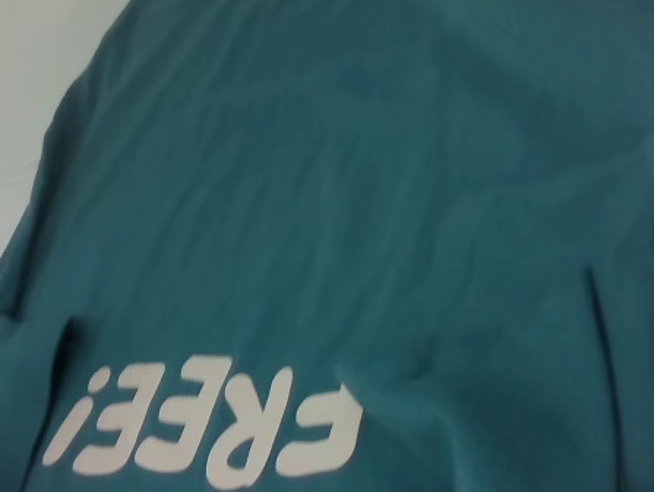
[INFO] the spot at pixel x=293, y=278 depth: 0.38 m
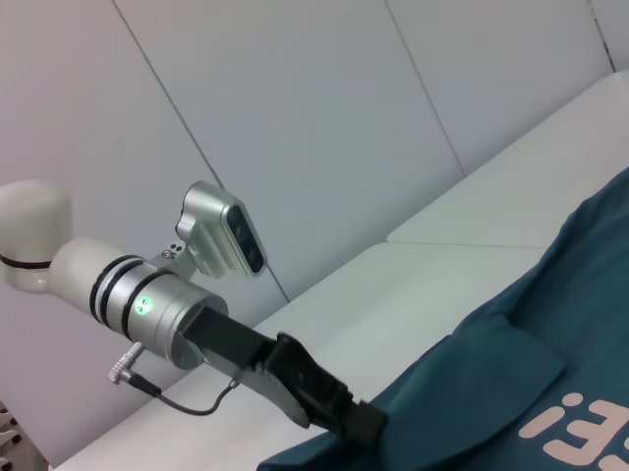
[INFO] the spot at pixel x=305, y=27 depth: 0.91 m
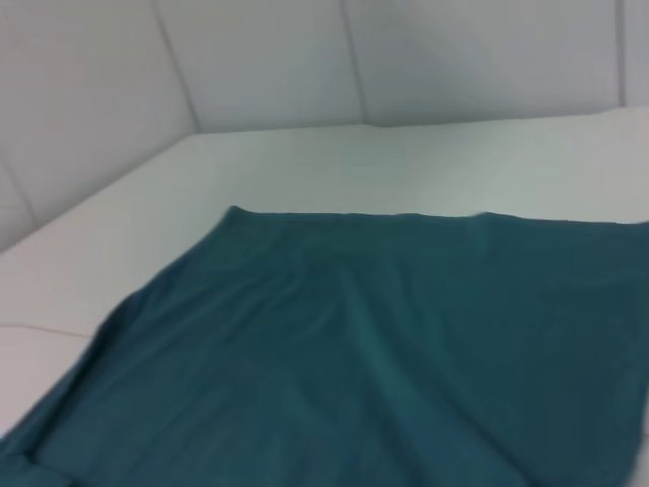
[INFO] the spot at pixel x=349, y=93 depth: 1.02 m
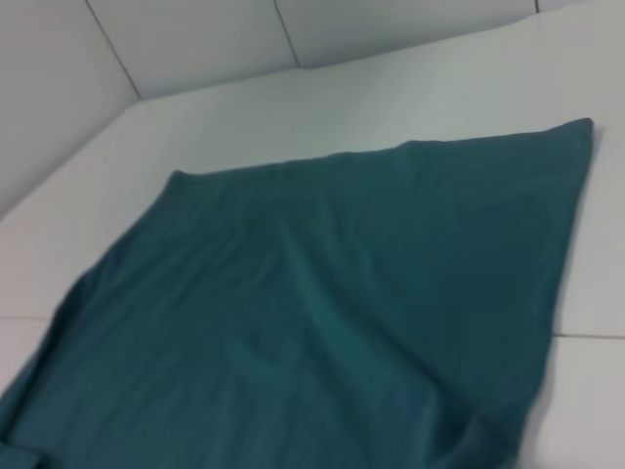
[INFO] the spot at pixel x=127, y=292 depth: 0.63 m
